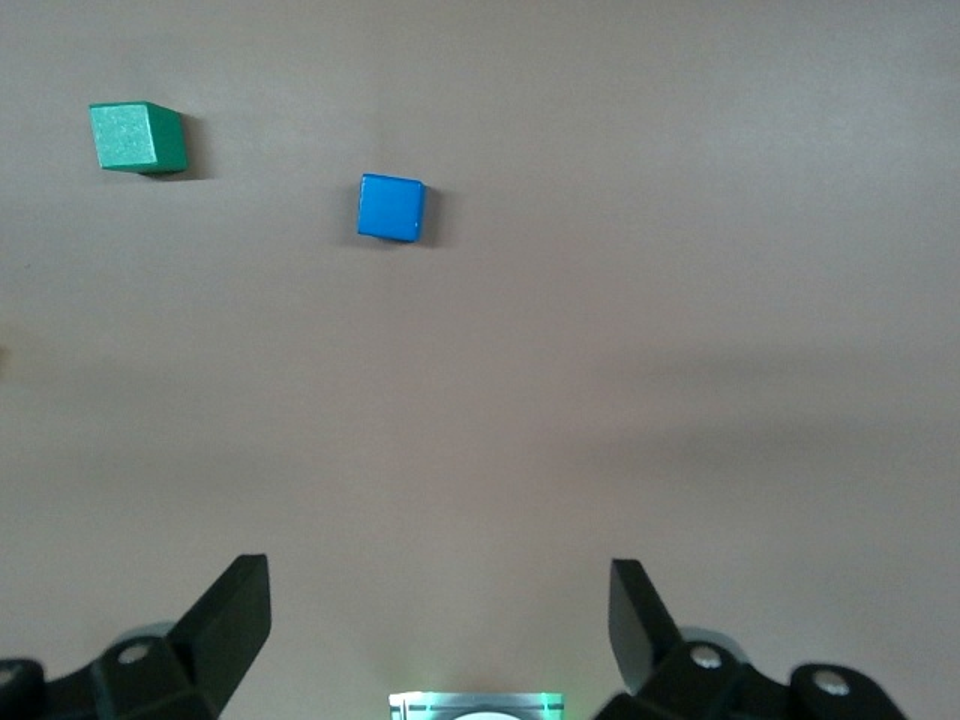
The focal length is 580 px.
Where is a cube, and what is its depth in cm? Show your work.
Location: (138, 135)
Edge pixels: (136, 103), (140, 172)
Size in the image = sqrt((140 - 136)^2 + (172 - 103)^2) = 69 px
True size: about 5.3 cm
Depth = focal length * true size / size in the image = 580 * 5.3 / 69 = 44.6 cm
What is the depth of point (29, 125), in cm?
51.5
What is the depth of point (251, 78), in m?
0.504
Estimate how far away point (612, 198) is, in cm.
52.5
